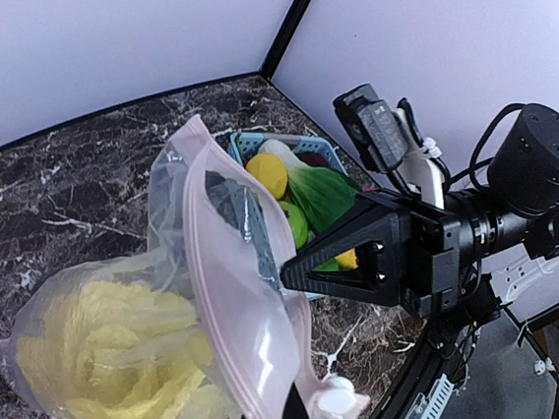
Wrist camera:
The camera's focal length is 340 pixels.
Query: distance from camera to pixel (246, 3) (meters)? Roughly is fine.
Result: 0.66 m
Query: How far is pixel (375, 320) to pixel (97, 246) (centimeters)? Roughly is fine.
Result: 46 cm
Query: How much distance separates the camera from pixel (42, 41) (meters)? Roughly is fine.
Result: 0.38 m
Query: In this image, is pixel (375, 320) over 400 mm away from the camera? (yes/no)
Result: Yes
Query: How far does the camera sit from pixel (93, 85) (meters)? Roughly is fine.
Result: 0.53 m
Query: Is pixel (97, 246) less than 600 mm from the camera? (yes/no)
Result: Yes
